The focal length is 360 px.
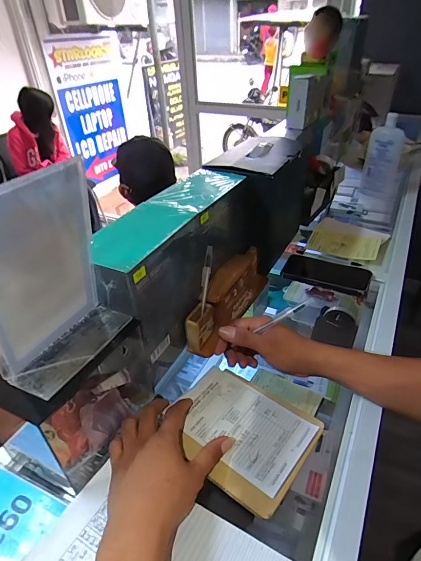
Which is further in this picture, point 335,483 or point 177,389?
point 177,389

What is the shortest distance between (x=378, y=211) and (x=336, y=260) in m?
0.924

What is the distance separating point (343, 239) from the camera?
85.1 cm

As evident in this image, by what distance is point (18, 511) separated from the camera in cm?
37.4

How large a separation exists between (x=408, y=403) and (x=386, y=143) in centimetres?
80.1

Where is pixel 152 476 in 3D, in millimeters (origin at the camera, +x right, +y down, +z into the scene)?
(-54, 184, 333)

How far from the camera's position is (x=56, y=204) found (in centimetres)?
32.4

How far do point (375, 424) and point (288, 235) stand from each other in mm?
507

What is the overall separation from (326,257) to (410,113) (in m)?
1.716

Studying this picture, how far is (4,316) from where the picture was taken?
31.2 centimetres

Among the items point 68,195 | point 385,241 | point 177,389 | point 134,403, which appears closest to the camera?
point 68,195

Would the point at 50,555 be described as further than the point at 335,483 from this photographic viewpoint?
No

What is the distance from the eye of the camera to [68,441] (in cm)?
38.2

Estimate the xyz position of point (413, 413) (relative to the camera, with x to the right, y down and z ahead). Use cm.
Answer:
(25.6, 16.8, 43.7)

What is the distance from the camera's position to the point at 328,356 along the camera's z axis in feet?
1.536

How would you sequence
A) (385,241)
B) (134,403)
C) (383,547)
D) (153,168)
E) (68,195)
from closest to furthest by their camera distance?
(68,195)
(134,403)
(385,241)
(153,168)
(383,547)

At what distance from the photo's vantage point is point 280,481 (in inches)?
14.92

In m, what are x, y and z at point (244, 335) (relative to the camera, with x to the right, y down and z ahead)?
(0.046, 0.075, 0.485)

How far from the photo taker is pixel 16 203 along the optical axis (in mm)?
284

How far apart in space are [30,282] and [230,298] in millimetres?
319

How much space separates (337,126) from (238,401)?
39.98 inches

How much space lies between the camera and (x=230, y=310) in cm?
58.7

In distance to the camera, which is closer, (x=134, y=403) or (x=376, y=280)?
(x=134, y=403)
